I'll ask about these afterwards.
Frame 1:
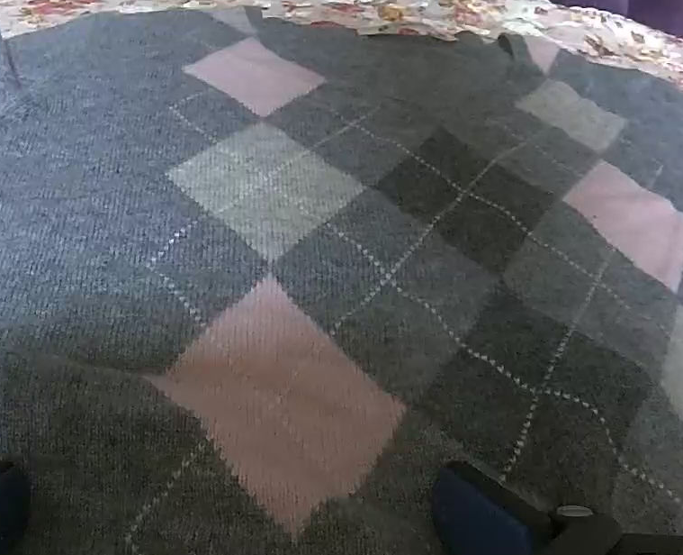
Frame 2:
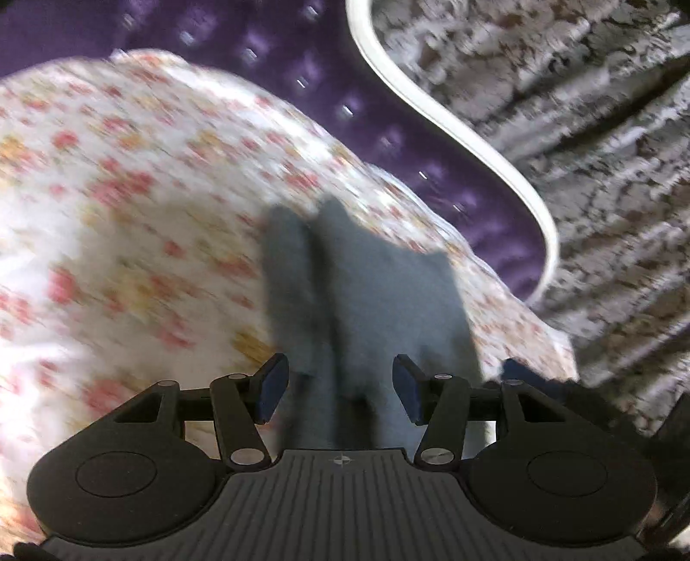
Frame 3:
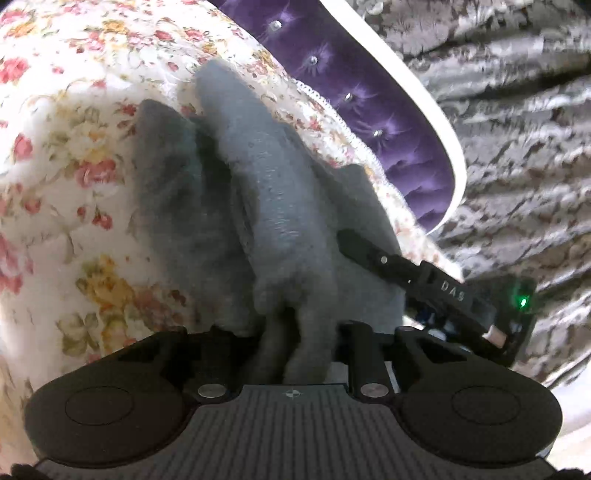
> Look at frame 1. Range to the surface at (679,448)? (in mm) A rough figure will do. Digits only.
152
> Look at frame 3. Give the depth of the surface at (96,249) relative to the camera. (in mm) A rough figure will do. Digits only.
97
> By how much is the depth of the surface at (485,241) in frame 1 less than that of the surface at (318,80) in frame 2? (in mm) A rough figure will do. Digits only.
222
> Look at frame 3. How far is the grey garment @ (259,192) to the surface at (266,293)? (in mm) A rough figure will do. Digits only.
43
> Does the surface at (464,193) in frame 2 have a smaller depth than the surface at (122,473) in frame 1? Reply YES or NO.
NO
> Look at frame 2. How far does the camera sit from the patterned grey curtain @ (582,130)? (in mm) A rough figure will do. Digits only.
438
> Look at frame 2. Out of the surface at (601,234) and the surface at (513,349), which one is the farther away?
surface at (601,234)
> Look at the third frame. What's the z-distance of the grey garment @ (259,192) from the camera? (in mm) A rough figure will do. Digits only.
114
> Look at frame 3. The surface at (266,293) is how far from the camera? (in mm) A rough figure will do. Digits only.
99
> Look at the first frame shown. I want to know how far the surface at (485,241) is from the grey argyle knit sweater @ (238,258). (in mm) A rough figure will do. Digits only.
81
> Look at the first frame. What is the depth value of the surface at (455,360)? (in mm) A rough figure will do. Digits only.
167
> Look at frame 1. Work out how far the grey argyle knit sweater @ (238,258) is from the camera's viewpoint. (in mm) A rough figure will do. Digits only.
188
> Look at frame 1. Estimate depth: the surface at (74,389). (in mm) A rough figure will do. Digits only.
139
